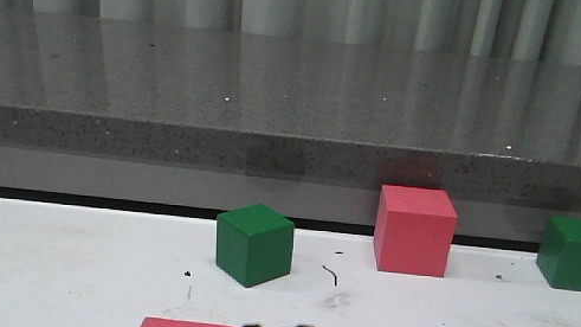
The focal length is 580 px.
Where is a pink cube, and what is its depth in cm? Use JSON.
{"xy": [417, 219], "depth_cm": 49.4}
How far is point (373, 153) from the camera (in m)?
0.55
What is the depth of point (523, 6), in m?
1.09
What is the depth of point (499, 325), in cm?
46.1
